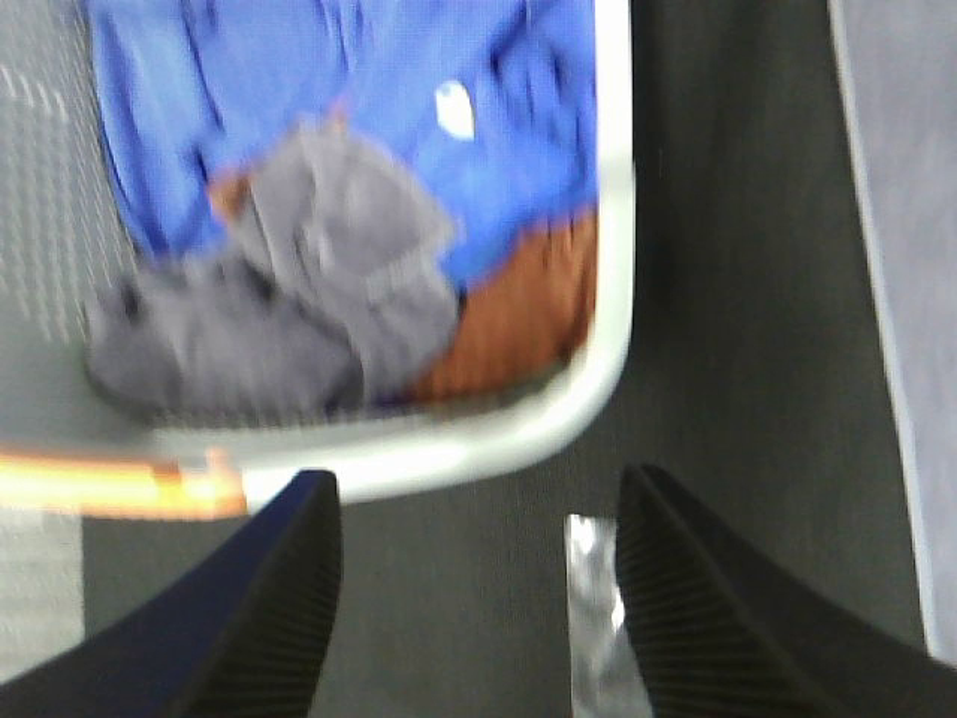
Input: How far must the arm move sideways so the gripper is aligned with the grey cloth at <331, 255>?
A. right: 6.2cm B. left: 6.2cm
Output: B.
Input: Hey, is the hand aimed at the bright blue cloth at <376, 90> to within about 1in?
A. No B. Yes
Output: A.
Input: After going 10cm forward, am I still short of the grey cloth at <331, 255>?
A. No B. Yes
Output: B.
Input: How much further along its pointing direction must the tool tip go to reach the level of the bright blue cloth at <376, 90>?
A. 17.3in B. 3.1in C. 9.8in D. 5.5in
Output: C.
